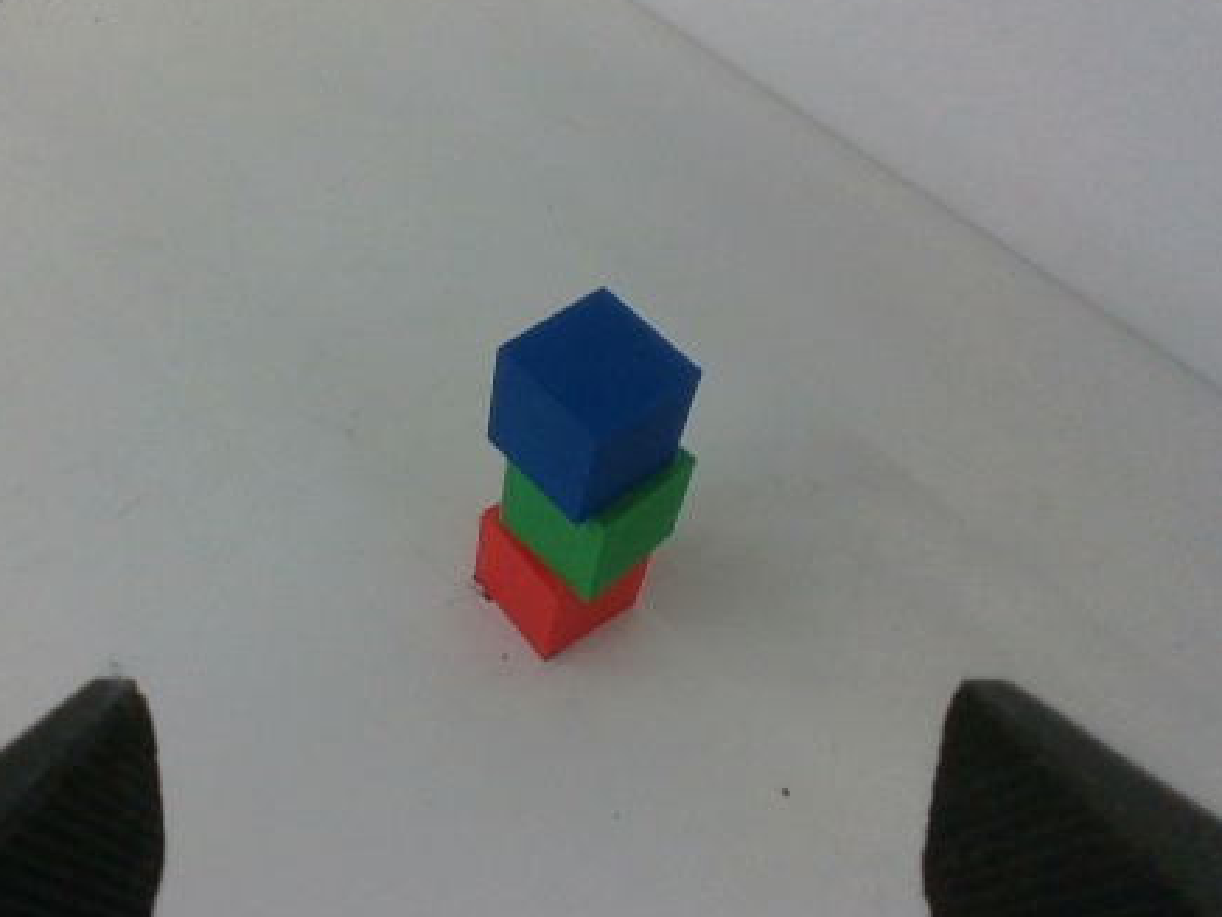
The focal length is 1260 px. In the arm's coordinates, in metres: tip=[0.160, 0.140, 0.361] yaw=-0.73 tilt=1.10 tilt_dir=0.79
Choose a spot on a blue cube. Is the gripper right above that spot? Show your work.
Blue cube: pixel (598, 382)
Spot straight below the gripper: below the picture
Error right in the picture ≈ 0.053 m
Error up in the picture ≈ 0.248 m
Picture right, in the arm's axes = (cos(yaw), sin(yaw)) = (cos(-0.73), sin(-0.73)) = (0.745, -0.667)
Picture up, in the arm's axes = (-sin(yaw), cos(yaw)) = (0.667, 0.745)
Move = error right * picture right + error up * picture up = 0.053 * (0.745, -0.667) + 0.248 * (0.667, 0.745) = (0.205, 0.149) m
Goal = tip + move = (0.160, 0.140) + (0.205, 0.149) = (0.365, 0.289) m
Length of the move = sqrt(0.205^2 + 0.149^2) = 0.253 m
Lined up (within 0.02 m)? 0.253 >= 0.02, so no
